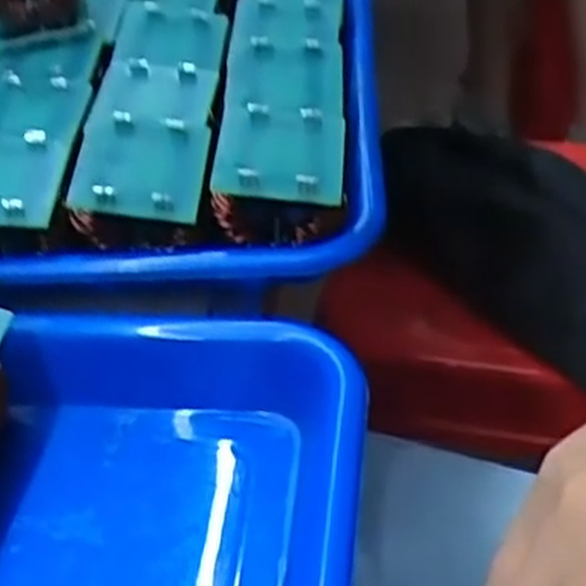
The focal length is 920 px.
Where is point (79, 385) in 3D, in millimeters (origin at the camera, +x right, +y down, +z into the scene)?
(-71, 31, 304)

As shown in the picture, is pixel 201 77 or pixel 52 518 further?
pixel 201 77

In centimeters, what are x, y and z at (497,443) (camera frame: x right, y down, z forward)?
(15.1, 11.1, 67.5)

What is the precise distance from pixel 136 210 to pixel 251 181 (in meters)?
0.042

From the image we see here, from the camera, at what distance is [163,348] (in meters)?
0.296

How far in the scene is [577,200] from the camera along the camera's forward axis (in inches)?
27.38

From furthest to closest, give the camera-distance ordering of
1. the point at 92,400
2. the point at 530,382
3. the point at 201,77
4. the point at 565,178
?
the point at 565,178, the point at 530,382, the point at 201,77, the point at 92,400

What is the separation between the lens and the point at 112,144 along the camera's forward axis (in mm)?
341

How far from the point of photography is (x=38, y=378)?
305 mm

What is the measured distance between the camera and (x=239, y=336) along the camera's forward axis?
289mm

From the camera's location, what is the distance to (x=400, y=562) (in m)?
0.426

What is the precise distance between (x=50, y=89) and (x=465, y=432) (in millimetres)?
418

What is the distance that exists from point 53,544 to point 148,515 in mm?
29

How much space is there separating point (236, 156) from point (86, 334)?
3.22 inches

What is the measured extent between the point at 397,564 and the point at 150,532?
0.192 m

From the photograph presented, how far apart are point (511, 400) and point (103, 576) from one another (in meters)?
0.447

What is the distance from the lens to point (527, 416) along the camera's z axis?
65.3 cm

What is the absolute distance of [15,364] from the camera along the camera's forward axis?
0.999 feet

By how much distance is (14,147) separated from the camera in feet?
1.146

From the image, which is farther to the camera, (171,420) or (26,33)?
(26,33)

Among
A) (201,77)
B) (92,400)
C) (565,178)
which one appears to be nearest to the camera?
(92,400)

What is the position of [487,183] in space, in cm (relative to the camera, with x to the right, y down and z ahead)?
(14.4, -8.1, 69.0)

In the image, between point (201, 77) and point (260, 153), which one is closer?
point (260, 153)
